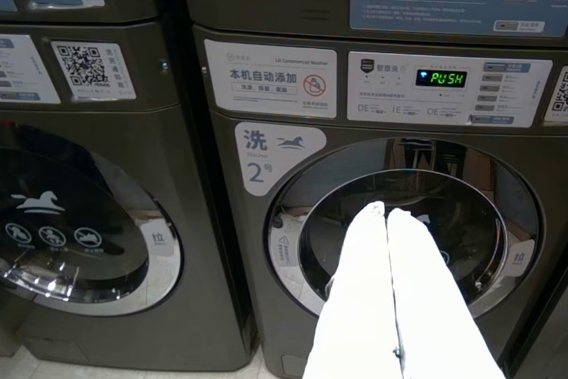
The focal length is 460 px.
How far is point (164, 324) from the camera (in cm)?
115.4
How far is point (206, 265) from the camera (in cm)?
99.9
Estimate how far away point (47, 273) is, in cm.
103.9
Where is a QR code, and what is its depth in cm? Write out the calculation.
Location: (82, 56)
Endpoints: (82, 85), (84, 46)
Size in pixels = √((84 − 82)² + (85 − 46)²) = 39 px
Actual size ≈ 5.7 cm
Distance = focal length × actual size ÷ size in pixels = 460 × 5.7 ÷ 39 = 67.2 cm
